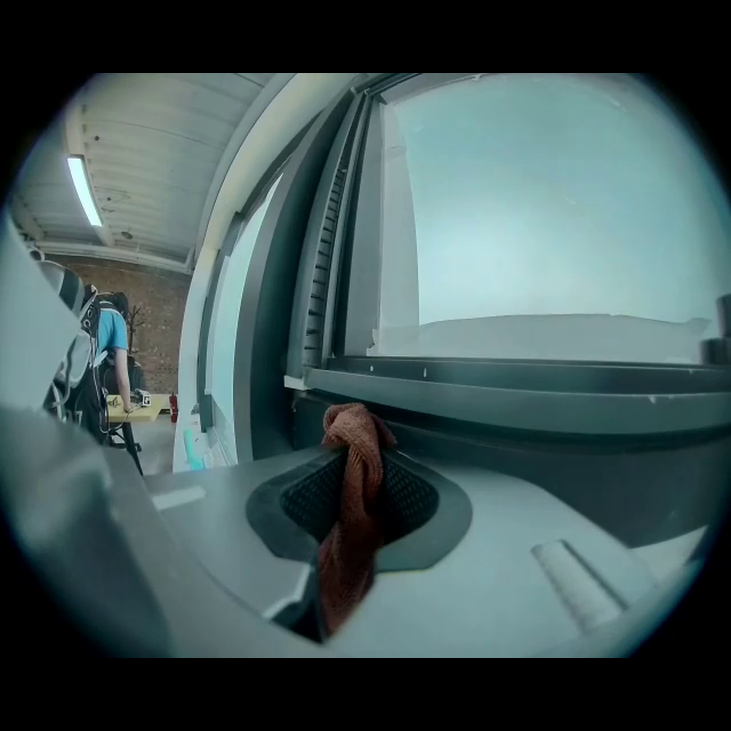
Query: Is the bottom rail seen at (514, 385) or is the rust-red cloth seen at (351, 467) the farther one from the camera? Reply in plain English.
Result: The rust-red cloth is further.
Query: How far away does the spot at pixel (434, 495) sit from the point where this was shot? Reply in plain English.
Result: That's 0.053 metres.
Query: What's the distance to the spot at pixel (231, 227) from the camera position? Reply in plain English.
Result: That's 1.284 metres.
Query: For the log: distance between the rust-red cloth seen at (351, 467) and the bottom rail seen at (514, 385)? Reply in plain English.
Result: That's roughly 0.095 metres.
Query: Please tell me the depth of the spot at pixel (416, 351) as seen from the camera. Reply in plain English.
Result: Approximately 0.165 metres.
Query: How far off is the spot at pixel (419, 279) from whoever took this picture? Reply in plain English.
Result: It's about 0.167 metres away.
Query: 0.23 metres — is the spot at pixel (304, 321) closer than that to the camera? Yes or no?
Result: yes
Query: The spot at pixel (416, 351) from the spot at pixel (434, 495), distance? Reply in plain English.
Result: Approximately 0.129 metres.
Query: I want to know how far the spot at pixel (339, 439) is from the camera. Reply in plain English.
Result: It's about 0.095 metres away.
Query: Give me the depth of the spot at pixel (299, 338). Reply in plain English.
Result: Around 0.137 metres.
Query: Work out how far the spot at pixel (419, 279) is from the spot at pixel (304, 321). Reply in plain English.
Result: That's roughly 0.123 metres.
